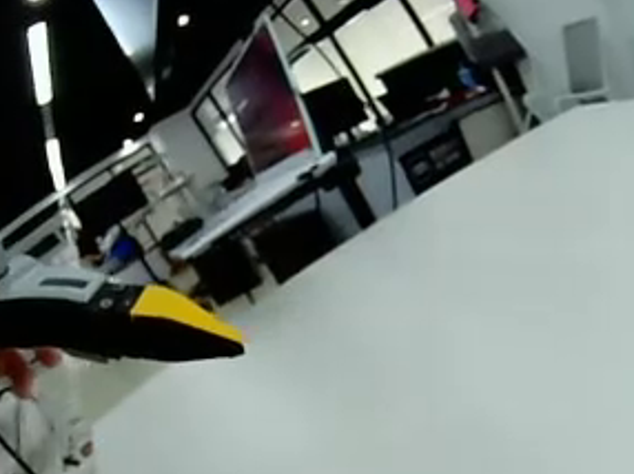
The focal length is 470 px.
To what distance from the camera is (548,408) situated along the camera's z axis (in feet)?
0.644

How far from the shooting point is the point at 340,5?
3382mm

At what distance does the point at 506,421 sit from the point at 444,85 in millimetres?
2413

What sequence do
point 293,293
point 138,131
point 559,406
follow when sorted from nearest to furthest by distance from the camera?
1. point 559,406
2. point 293,293
3. point 138,131

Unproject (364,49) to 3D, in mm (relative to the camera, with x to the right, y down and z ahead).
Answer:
(383, -1476, 3444)

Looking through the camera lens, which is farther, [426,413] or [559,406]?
[426,413]

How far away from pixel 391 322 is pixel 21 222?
14.215 ft

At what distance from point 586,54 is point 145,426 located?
2.048 m

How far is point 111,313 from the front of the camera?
16.9 cm

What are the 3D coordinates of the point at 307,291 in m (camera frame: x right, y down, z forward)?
(-0.011, 0.062, 0.530)

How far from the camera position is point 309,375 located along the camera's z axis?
1.111 feet

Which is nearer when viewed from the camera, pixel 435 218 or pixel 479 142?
pixel 435 218

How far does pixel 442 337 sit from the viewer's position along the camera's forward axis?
11.88 inches

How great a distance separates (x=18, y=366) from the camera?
220 millimetres

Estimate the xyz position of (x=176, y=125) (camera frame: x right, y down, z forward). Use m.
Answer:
(-1.362, -1.199, 4.568)

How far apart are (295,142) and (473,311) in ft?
1.475

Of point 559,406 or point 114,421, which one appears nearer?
point 559,406

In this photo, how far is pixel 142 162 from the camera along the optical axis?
14.032 feet

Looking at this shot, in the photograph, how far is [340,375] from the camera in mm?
317

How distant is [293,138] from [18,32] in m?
2.561

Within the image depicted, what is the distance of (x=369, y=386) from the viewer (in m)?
0.289

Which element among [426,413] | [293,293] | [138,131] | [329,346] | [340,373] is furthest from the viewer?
[138,131]

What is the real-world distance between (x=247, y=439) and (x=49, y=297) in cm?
17.9
